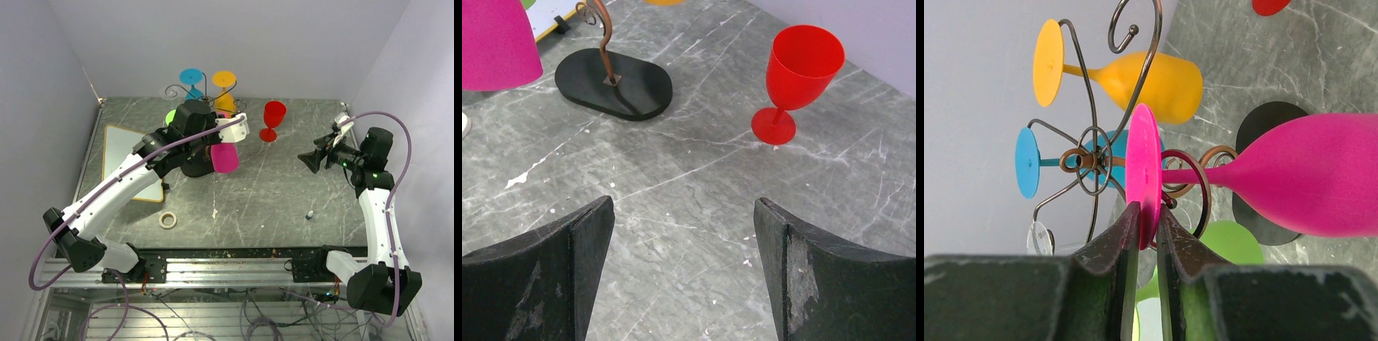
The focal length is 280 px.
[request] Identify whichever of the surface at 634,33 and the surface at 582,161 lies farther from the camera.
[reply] Probably the surface at 634,33.
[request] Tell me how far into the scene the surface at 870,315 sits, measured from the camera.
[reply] Close to 6.0 centimetres.
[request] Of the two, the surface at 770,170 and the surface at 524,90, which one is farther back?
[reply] I'd go with the surface at 524,90.
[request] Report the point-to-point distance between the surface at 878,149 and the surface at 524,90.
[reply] My estimate is 62.6 centimetres.
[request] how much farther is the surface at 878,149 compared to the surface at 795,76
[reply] 14.5 centimetres farther.
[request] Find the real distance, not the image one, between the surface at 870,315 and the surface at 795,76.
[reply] About 29.4 centimetres, straight-line.
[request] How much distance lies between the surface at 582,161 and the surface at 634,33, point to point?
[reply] About 29.7 centimetres apart.
